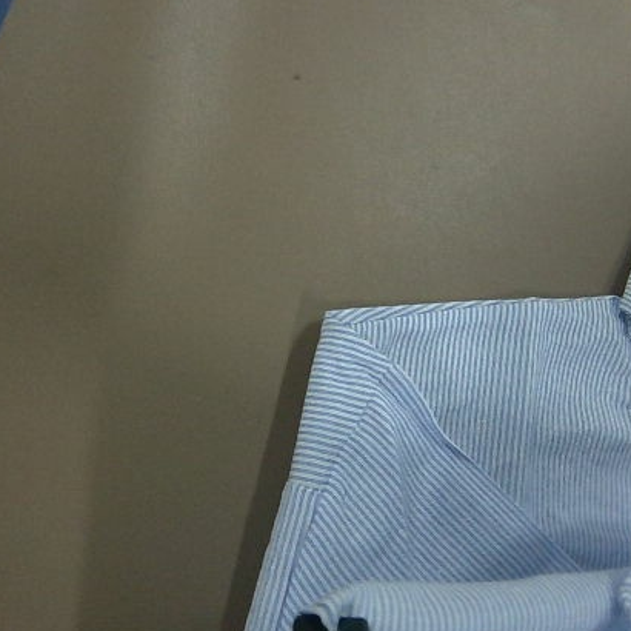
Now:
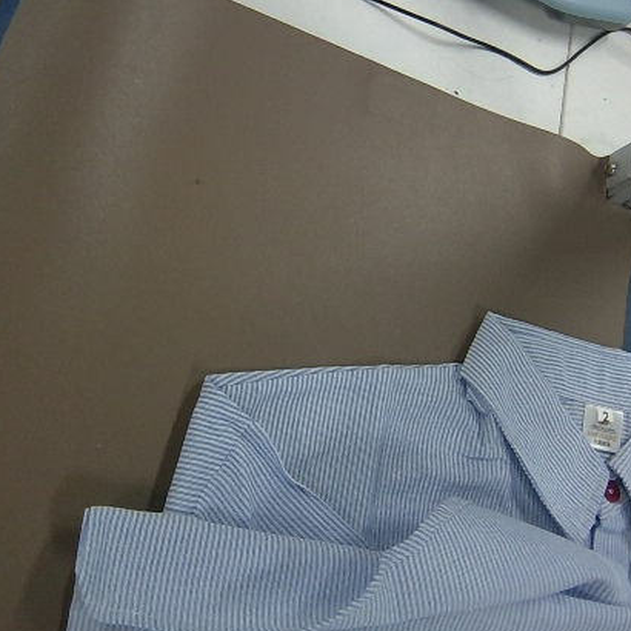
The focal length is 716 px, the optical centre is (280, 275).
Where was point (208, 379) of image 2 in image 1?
[329, 315]
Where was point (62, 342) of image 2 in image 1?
[147, 272]
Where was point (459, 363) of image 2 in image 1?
[617, 296]
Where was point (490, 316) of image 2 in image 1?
out of view
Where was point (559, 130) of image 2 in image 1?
out of view
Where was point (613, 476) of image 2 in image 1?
out of view
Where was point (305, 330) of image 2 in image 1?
[436, 256]
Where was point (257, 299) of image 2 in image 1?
[377, 219]
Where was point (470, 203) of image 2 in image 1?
[615, 105]
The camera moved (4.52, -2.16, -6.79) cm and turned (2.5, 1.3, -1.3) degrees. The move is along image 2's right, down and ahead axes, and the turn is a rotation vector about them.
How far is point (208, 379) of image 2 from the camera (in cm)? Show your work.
In image 1: (329, 315)
Lens distortion: small
Without the rotation = (329, 315) rotated by (-2.5, -1.3, 1.3) degrees = (312, 347)
Parallax in x = 312 - 208 = 104 px
Pixels from centre = 312 - 280 = 32 px
Depth = (focal length · move right - pixels from centre · move ahead) / parallax = (716 · 4.52 - 32 · (-6.79)) / 104 = (3236.32 - (-217.28)) / 104 = 3453.6 / 104 = 33.2 cm
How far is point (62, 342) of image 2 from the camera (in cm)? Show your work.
In image 1: (147, 272)
Lens distortion: small
Without the rotation = (147, 272) rotated by (-2.5, -1.3, 1.3) degrees = (130, 300)
Parallax in x = 130 - 62 = 68 px
Pixels from centre = 130 - 280 = -150 px
Depth = (focal length · move right - pixels from centre · move ahead) / parallax = (716 · 4.52 - (-150) · (-6.79)) / 68 = (3236.32 - 1018.5) / 68 = 2217.82 / 68 = 32.6 cm
